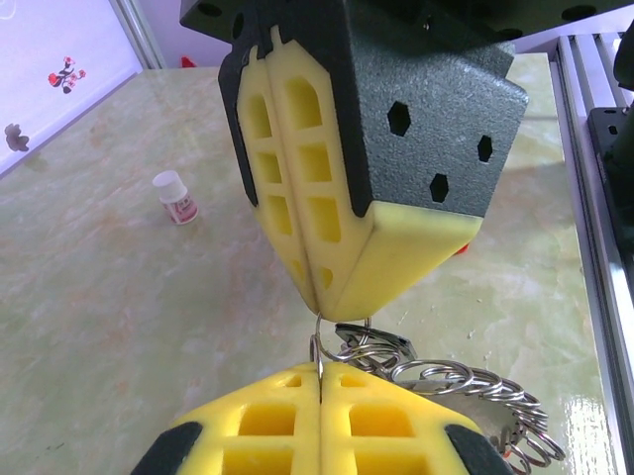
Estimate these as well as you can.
Query: Work out how far the spot at column 385, row 287 is from the bottle at column 176, row 196.
Options: 33 cm | 12 cm | 16 cm | 23 cm
Result: 33 cm
Query: For this photo, is the spot at column 249, row 400 or the bottle at column 176, row 196 closer to the camera?
Options: the spot at column 249, row 400 | the bottle at column 176, row 196
Result: the spot at column 249, row 400
Query: what is distance of the spot at column 385, row 287 to the camera
Options: 6 cm | 9 cm
Result: 9 cm
Query: In this picture, how far from the camera is the spot at column 546, row 413?
Options: 23 cm | 47 cm
Result: 23 cm
Query: Please verify whether the lens is less than 50 cm from the spot at column 146, row 77.
Options: No | Yes
Result: No
Query: What depth would a depth sensor at the camera report for the spot at column 461, row 341?
Options: 84 cm | 26 cm | 150 cm | 47 cm
Result: 26 cm
Query: Which is the far one, the spot at column 291, row 406 or the spot at column 416, row 350?
Options: the spot at column 416, row 350 | the spot at column 291, row 406
Result: the spot at column 416, row 350
